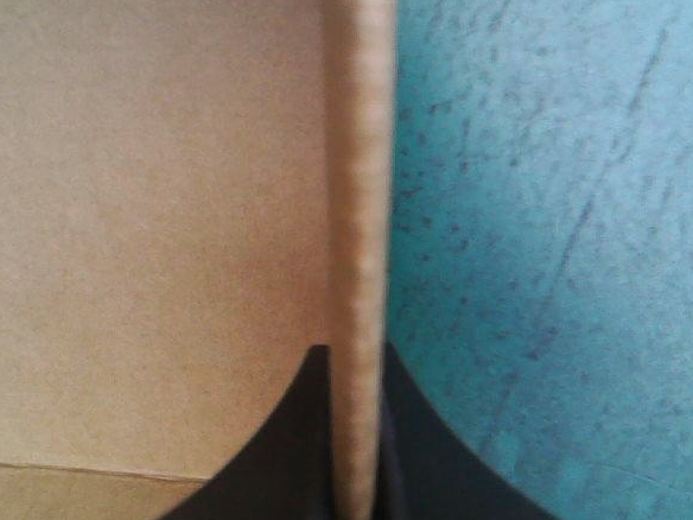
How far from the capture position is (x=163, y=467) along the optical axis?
20.8 cm

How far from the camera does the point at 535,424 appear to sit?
19.3cm

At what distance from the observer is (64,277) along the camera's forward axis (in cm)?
19.0

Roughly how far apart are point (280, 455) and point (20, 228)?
14.7 centimetres

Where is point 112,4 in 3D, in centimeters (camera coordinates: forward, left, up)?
(16.4, 6.6, 7.3)

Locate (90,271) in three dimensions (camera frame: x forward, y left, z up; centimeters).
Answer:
(18.9, 8.2, -0.4)

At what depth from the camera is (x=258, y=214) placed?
0.18 metres

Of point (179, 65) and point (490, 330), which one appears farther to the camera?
point (490, 330)

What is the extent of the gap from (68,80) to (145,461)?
0.422ft

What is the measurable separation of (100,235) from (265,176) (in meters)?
0.06

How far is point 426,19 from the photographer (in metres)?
0.19

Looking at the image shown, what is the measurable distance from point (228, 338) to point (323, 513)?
0.13 meters

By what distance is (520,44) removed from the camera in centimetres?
18.5

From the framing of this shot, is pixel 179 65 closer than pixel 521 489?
Yes

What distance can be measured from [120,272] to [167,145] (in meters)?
0.04

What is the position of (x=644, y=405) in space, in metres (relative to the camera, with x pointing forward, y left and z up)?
(0.185, -0.092, -0.045)

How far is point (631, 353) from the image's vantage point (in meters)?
0.18

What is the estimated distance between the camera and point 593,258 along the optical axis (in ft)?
0.61

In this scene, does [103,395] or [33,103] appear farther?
[103,395]

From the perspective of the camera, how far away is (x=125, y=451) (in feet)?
0.68

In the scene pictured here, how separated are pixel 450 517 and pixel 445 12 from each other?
166 millimetres
